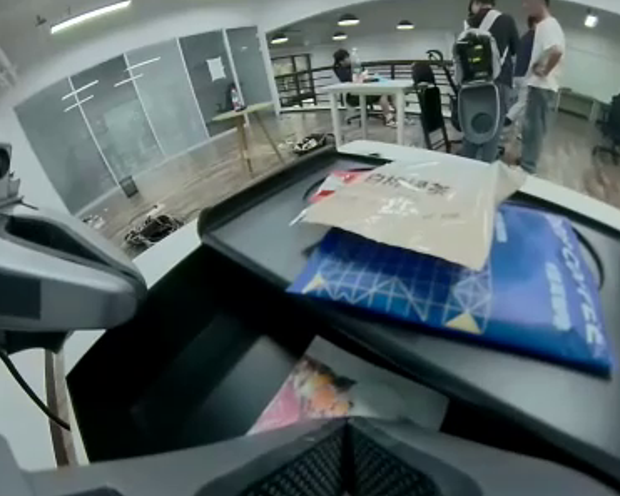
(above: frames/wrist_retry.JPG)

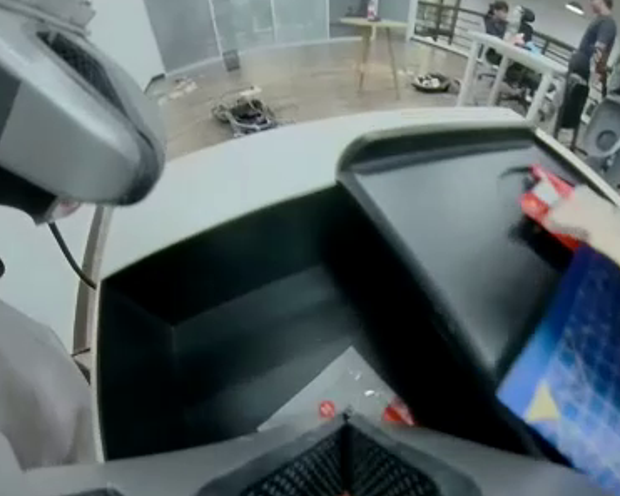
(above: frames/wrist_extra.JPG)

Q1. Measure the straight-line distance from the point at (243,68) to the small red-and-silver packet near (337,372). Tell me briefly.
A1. Around 434.9 centimeters.

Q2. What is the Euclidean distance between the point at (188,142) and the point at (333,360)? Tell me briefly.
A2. Roughly 232.7 centimeters in a straight line.

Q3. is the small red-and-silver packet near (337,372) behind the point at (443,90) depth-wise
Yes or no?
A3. No.

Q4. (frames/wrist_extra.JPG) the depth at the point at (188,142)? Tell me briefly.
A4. Roughly 199.2 centimeters.

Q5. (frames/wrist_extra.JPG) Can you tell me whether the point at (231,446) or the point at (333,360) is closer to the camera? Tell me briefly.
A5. The point at (231,446), by the look of it.

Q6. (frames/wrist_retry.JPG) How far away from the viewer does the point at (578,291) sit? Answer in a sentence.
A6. That's 5.9 centimeters.

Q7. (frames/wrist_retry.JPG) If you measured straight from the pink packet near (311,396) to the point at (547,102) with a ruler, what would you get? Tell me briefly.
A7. Just about 252.3 centimeters.

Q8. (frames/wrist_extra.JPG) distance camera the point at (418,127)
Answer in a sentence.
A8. Its depth is about 10.5 centimeters.

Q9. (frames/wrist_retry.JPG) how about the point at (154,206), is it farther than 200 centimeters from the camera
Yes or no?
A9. Yes.

